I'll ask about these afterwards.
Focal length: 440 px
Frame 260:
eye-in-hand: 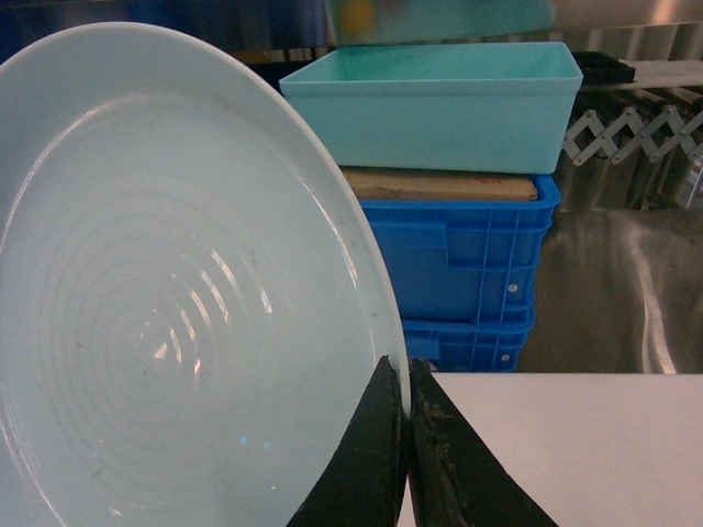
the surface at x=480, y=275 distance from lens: 0.48 meters.
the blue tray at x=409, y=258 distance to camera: 0.48 meters.
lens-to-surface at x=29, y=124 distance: 0.13 meters.
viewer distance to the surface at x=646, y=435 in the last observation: 0.44 meters.
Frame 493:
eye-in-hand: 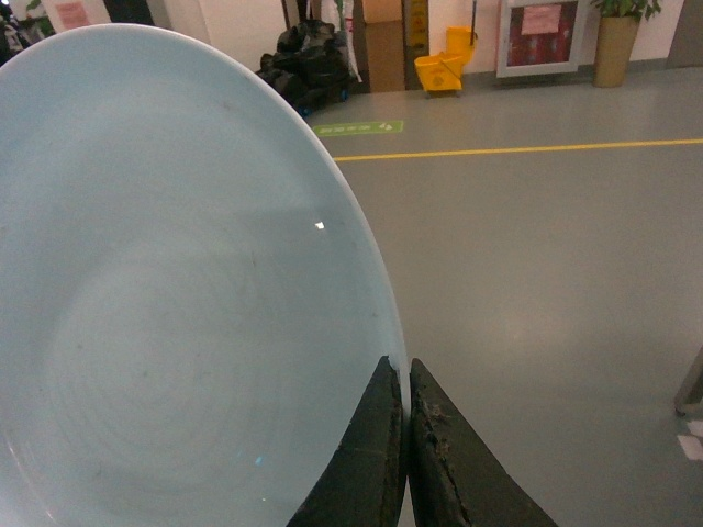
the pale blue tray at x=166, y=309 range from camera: 0.13 meters.
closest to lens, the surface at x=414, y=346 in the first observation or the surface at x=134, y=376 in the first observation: The surface at x=134, y=376 in the first observation.
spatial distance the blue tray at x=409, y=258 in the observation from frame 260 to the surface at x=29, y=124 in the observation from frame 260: 0.38 meters.
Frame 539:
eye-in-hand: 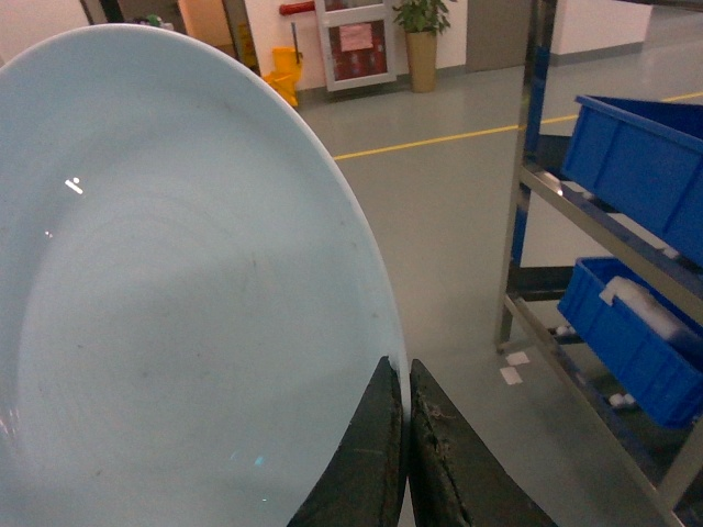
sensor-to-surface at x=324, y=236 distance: 0.10 meters.
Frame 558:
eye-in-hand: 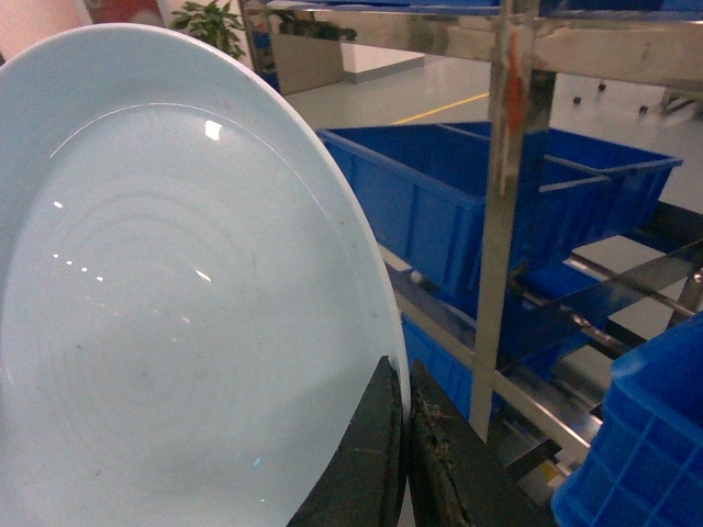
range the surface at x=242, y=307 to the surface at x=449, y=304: 0.62 meters.
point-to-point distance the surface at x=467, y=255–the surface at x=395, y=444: 0.60 meters.
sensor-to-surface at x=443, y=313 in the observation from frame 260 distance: 0.52 meters.
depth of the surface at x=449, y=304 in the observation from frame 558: 0.71 meters.
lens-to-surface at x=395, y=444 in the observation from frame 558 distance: 0.07 meters.
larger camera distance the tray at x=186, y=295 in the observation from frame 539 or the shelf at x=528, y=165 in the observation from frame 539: The shelf.
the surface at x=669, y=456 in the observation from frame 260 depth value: 0.42 meters.
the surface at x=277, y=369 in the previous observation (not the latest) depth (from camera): 0.11 meters.
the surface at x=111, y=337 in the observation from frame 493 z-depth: 0.14 meters.
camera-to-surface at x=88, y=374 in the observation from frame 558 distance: 0.14 meters.
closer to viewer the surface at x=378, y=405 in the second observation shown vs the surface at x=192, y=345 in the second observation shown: The surface at x=378, y=405 in the second observation shown.
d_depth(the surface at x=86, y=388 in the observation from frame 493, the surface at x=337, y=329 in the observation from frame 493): 0.03 meters.
